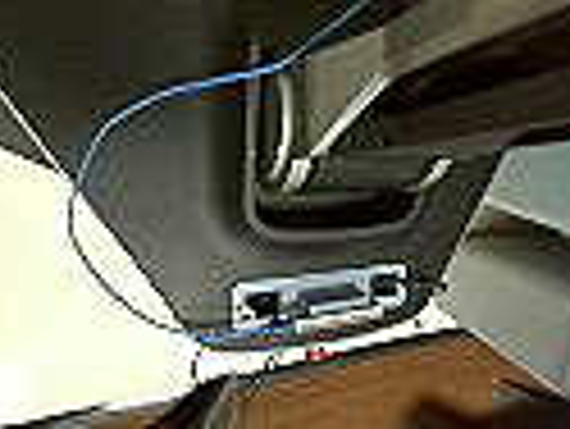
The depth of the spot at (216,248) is 40.5 cm.
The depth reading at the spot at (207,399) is 10.9 cm.
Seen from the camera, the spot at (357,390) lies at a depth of 100.3 cm.
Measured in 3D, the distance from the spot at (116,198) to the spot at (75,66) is 11.4 cm.
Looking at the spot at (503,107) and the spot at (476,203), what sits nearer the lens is the spot at (503,107).
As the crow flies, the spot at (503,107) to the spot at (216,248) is 28.8 cm.
